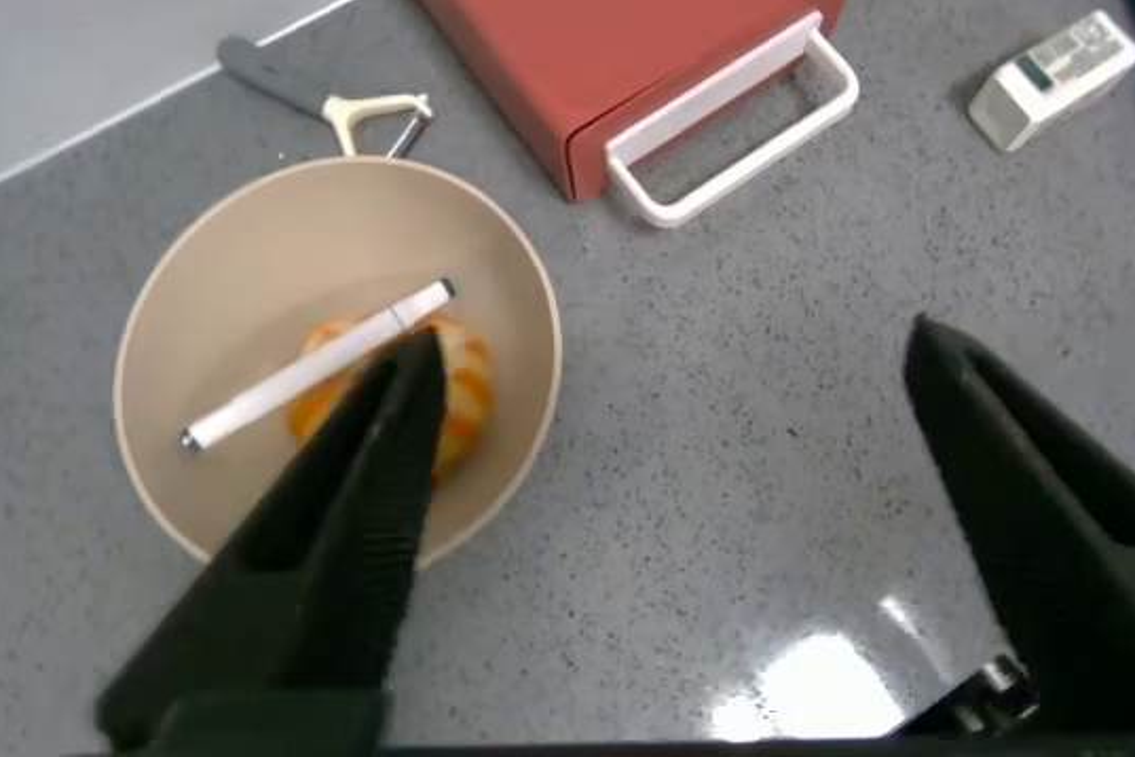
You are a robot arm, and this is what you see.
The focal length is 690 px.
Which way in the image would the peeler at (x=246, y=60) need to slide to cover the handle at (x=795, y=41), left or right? right
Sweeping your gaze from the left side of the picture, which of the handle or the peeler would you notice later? the handle
